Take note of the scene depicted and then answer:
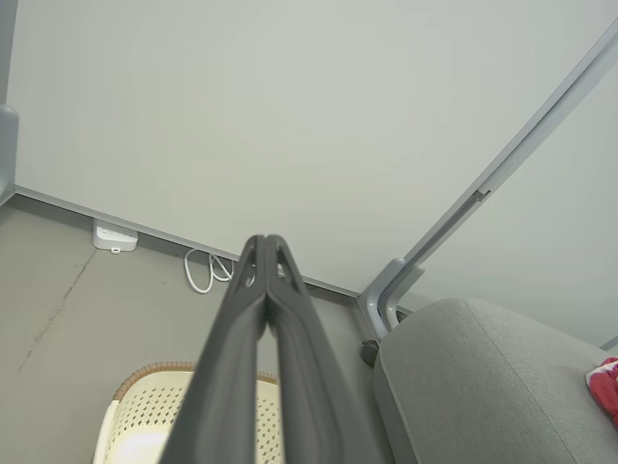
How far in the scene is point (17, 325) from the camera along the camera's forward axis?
0.47m

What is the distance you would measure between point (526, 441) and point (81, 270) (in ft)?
2.64

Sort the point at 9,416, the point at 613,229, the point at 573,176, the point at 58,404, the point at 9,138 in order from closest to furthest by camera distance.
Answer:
the point at 9,416, the point at 58,404, the point at 9,138, the point at 573,176, the point at 613,229

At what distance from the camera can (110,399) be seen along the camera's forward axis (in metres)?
0.47

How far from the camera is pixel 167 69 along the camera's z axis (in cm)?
51.3

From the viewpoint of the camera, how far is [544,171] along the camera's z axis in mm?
804

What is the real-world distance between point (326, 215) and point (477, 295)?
622mm

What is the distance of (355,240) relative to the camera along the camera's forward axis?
2.718 ft

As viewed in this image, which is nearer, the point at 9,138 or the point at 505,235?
the point at 9,138

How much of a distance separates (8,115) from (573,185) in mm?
1266

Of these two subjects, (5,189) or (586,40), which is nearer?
(5,189)

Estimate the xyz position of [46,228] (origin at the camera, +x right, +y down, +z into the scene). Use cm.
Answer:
(-58.1, -0.7, 62.8)

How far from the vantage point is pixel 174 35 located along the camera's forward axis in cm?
48.6

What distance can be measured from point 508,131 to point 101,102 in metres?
0.83

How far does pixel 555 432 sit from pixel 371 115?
575 millimetres

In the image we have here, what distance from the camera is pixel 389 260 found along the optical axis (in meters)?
0.90

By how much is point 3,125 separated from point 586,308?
1.78 metres

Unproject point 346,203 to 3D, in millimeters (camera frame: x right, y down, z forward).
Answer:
(87, -66, 755)

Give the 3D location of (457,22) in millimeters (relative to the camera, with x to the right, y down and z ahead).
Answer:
(263, -371, 565)

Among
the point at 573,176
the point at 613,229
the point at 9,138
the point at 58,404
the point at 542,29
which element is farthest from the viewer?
the point at 613,229

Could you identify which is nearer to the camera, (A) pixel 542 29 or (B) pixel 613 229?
(A) pixel 542 29

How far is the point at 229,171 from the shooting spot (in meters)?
0.65

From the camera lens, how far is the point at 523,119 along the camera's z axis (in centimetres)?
71.0
